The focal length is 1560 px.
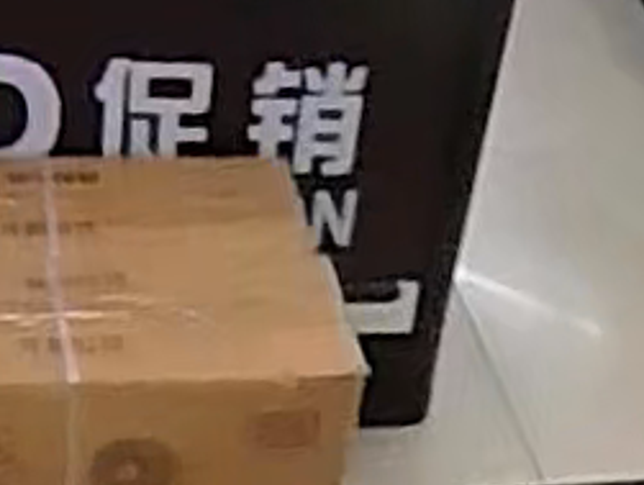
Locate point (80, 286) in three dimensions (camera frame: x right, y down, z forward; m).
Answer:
(-0.231, 0.042, 1.480)

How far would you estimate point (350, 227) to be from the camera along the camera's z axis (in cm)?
181.2

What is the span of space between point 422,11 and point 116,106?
0.341 meters

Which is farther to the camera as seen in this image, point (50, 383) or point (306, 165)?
point (306, 165)

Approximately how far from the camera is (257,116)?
5.567 ft

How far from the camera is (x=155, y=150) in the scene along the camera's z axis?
170.1 centimetres

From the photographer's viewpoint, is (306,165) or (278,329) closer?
(278,329)

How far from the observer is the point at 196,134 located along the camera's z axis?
5.549 feet

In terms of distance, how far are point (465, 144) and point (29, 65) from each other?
0.504m

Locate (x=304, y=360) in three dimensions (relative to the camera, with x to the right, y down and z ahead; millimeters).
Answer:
(-17, 110, 1447)

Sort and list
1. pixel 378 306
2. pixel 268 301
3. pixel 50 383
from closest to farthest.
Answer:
1. pixel 50 383
2. pixel 268 301
3. pixel 378 306

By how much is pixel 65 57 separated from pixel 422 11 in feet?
1.247

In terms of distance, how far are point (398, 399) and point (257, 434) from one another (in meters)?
0.528

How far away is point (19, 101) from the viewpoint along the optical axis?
162.2 cm

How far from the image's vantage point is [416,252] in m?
1.853

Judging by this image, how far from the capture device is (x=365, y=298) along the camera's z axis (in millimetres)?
1884

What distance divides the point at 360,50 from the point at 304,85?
72mm

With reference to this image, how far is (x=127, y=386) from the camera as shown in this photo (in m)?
1.404

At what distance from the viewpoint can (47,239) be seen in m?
1.529

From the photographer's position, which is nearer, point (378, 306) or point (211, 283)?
point (211, 283)

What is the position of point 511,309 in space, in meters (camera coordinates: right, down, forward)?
(0.290, 0.102, 2.394)

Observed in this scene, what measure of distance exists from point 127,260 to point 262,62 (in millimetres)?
279

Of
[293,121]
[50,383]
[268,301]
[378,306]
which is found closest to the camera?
[50,383]
